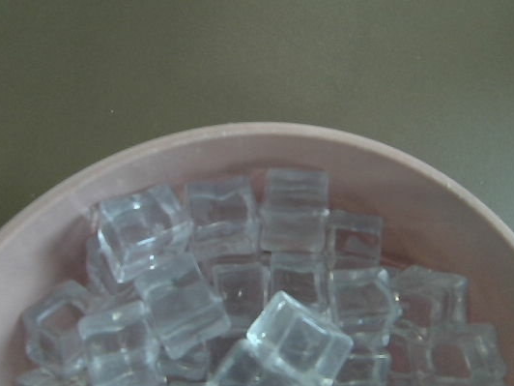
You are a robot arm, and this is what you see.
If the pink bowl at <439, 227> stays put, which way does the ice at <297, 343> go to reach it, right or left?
right
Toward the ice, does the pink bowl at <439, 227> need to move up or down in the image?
down
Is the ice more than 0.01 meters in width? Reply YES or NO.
YES
